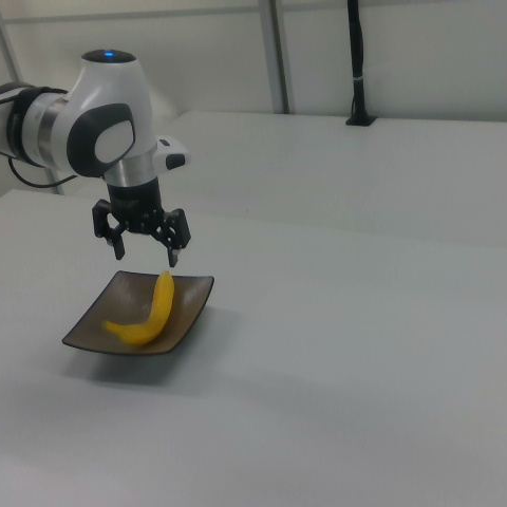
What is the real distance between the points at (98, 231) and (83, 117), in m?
0.28
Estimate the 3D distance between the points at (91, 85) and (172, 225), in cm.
25.5
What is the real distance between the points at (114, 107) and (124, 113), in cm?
1.4
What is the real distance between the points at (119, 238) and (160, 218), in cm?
10.4
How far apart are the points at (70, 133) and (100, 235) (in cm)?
28.1
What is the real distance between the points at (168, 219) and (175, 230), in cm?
2.1
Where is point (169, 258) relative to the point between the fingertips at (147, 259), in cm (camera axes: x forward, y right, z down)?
-2.9, 4.1, -0.2
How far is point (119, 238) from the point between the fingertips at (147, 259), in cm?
5.6
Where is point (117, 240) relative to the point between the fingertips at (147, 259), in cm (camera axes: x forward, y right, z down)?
-1.5, -4.5, -3.1
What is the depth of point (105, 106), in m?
0.80
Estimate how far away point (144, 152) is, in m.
0.89
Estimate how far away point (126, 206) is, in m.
0.94
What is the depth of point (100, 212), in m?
1.00
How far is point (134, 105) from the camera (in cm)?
84.6
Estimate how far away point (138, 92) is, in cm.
84.5
